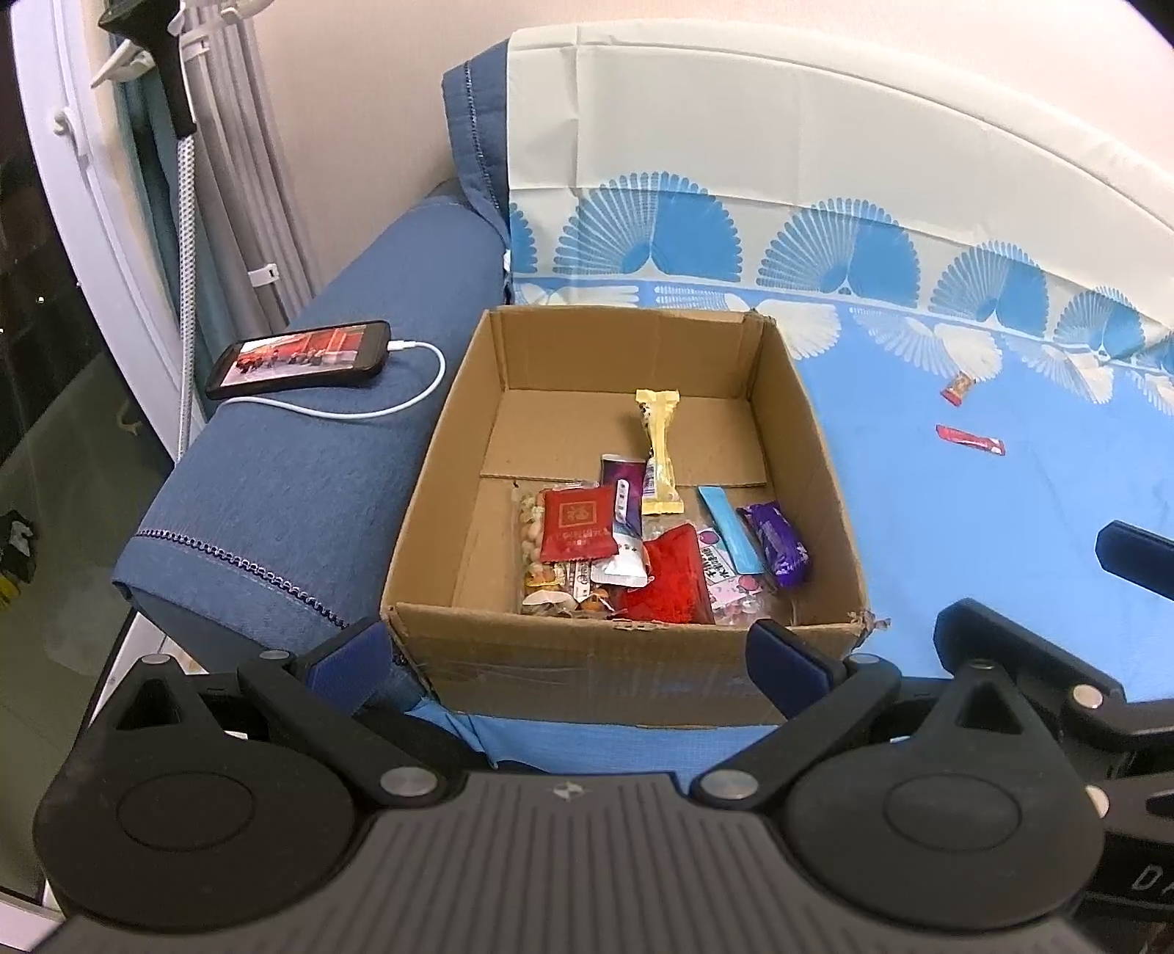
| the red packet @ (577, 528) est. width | 51 mm |
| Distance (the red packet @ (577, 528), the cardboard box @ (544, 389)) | 219 mm |
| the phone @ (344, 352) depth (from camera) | 395 mm |
